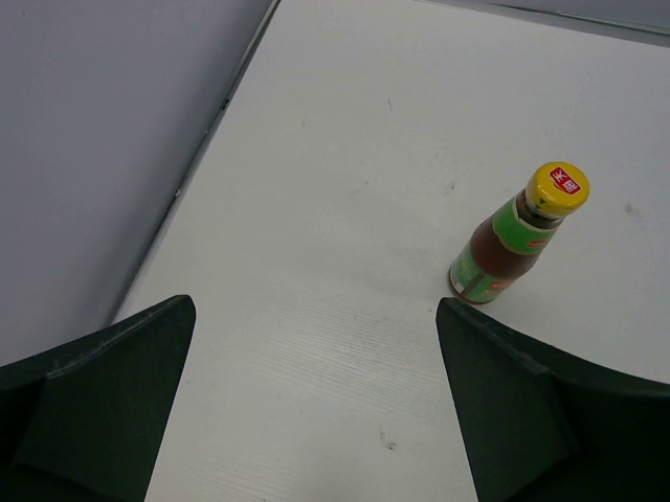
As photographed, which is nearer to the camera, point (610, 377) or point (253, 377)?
point (610, 377)

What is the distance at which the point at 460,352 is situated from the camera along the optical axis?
0.125 m

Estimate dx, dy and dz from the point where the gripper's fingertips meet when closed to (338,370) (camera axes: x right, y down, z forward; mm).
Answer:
(13, 88, 233)

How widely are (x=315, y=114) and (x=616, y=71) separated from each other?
0.378 m

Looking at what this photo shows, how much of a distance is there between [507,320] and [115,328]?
36.9 centimetres

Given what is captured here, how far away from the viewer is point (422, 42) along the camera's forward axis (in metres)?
0.532

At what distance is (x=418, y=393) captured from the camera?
1.221 feet

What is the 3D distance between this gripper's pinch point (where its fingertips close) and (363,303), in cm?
26.0

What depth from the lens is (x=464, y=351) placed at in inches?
4.78

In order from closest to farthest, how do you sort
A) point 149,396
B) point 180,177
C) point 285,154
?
1. point 149,396
2. point 285,154
3. point 180,177

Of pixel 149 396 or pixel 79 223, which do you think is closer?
pixel 149 396

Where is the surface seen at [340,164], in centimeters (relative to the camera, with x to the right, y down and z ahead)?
(1.2, -10.7, 46.7)

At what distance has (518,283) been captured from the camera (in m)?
0.406

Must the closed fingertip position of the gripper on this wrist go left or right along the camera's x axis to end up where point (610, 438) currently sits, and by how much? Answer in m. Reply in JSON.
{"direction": "right", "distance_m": 0.046}

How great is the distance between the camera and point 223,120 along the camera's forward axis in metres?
0.494

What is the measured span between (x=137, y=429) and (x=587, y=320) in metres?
0.413

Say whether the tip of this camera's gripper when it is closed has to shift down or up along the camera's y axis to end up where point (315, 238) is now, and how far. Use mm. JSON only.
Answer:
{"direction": "up", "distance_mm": 37}

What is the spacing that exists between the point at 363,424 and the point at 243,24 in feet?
1.734

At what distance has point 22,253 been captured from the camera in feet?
1.105

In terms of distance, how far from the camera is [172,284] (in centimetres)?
42.0

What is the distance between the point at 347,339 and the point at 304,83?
1.070ft

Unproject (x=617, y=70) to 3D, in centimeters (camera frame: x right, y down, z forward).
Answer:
(35.7, -23.4, 50.3)

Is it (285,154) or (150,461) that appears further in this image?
(285,154)

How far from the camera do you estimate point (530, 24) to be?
1.764 feet

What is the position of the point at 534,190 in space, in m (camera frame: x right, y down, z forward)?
(0.119, -0.039, 0.236)

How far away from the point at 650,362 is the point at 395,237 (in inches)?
10.35

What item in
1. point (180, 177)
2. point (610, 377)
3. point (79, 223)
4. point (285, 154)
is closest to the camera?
point (610, 377)
